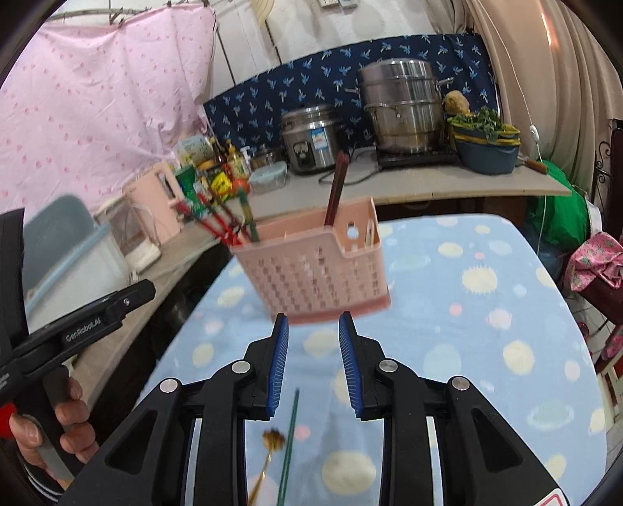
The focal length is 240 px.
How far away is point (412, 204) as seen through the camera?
1.888 feet

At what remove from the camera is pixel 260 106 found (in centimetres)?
100.1

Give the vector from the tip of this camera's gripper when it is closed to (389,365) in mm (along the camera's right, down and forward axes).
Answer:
(25, -1, -55)

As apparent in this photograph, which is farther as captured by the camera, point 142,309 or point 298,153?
point 298,153

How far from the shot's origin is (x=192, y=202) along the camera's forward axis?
798mm

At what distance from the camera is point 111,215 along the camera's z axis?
55.1cm

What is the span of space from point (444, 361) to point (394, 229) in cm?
32.0

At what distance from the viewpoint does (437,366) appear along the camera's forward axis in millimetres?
232

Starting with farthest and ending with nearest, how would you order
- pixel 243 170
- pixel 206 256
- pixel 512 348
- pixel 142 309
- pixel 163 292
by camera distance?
pixel 243 170, pixel 206 256, pixel 163 292, pixel 142 309, pixel 512 348

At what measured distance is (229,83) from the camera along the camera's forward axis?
3.309ft

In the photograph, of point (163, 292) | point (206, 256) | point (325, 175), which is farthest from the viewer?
point (325, 175)

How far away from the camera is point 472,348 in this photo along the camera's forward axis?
0.23 metres

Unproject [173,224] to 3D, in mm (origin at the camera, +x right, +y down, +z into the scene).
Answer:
(-462, -124, 699)

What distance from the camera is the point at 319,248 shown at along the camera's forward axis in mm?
282

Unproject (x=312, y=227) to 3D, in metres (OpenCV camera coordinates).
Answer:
(-0.001, -0.047, 0.331)

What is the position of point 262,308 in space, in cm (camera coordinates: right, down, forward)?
(-8.9, 8.2, 41.2)

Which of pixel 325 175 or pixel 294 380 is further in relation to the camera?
pixel 325 175

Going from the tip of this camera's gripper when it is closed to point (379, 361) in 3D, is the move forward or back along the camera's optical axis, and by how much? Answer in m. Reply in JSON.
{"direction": "back", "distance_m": 0.050}

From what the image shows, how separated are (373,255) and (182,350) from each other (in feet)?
1.20

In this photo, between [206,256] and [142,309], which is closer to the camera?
[142,309]

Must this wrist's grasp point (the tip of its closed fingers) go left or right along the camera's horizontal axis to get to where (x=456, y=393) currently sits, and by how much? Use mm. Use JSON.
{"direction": "right", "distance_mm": 43}

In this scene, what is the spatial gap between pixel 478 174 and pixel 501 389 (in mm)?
633

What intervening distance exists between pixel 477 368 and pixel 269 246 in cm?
28.6

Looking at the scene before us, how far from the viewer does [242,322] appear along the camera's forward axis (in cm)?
39.5

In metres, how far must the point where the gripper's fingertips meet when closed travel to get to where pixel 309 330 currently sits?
0.22

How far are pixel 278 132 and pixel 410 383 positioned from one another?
1261 mm

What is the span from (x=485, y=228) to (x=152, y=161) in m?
1.15
